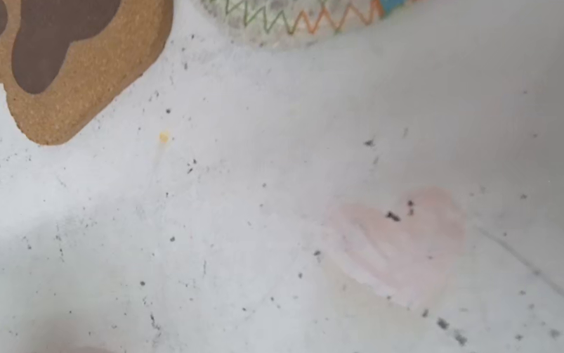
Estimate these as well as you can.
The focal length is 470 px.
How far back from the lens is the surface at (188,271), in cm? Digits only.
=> 17.4
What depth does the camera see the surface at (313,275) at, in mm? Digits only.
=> 160
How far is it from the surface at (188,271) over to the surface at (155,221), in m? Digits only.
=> 0.023
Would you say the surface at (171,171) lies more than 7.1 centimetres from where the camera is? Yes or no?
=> yes
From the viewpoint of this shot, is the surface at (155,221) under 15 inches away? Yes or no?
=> yes
